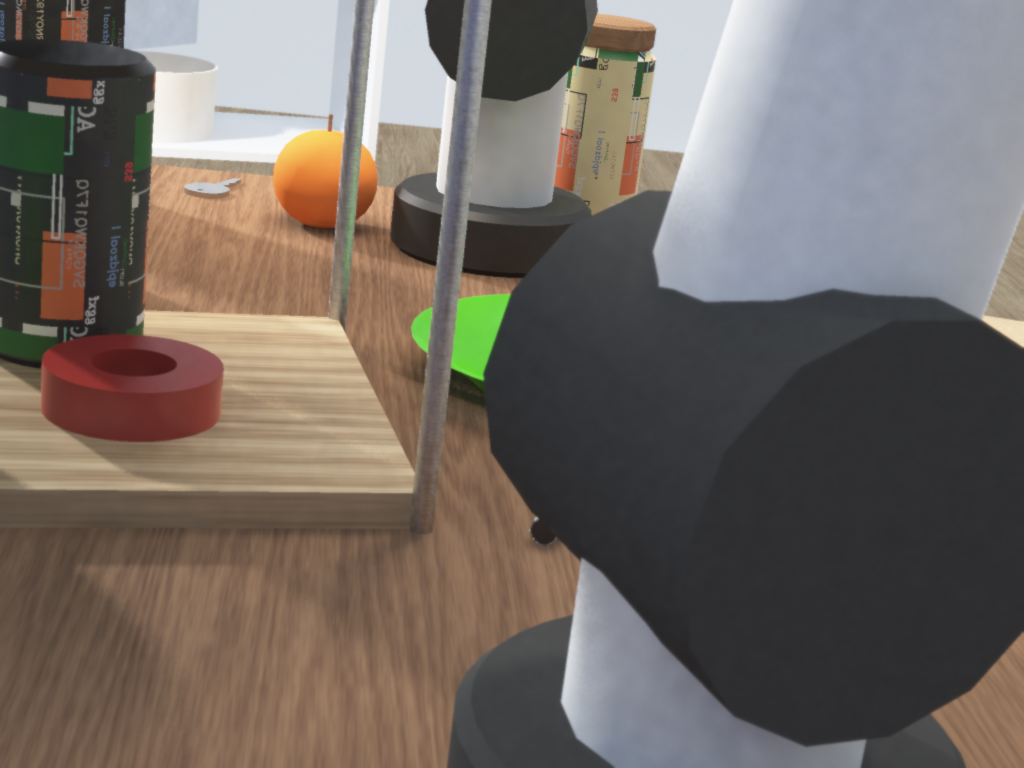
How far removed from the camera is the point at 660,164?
16.988 ft

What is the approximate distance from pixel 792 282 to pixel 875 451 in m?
0.040

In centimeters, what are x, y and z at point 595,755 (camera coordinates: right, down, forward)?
(2.0, 8.9, 40.9)

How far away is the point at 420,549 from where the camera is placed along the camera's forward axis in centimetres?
59.2

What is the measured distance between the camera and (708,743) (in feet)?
1.284

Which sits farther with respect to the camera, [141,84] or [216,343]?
[216,343]

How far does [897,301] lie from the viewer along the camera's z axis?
0.357 m

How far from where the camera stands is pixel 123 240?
0.673 m

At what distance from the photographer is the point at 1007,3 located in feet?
1.137

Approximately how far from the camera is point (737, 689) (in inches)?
14.13

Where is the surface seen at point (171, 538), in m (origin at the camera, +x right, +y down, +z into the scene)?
(-0.115, 0.052, 0.577)

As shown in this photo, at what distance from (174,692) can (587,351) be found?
173mm

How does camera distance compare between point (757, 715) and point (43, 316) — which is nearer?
point (757, 715)

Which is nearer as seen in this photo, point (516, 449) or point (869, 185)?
point (869, 185)

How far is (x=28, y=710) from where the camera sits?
46.4 cm

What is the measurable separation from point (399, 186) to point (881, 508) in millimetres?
651

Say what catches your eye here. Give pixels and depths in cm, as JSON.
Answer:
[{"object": "key", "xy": [211, 189], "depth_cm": 104.7}, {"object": "jar", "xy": [607, 112], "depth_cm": 103.1}]

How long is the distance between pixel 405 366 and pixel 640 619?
40.0 centimetres
